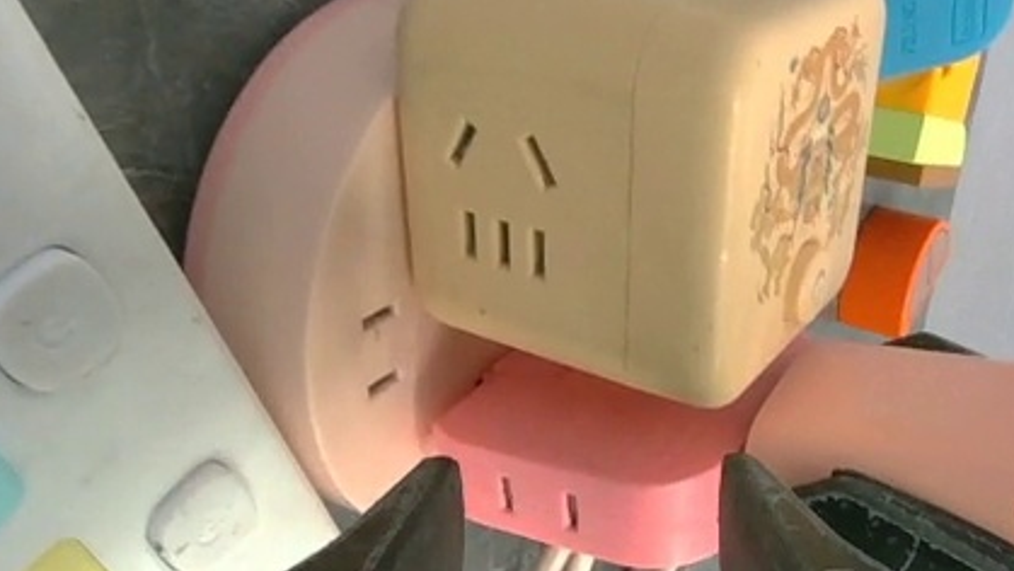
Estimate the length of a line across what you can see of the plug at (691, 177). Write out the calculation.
Physical size ≈ 7.3 cm
Edges: (401, 144), (858, 196)
Size in pixels = sqrt((858 - 401)^2 + (196 - 144)^2) = 460 px
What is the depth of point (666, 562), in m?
0.166
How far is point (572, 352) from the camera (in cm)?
15.4
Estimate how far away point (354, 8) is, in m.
0.165
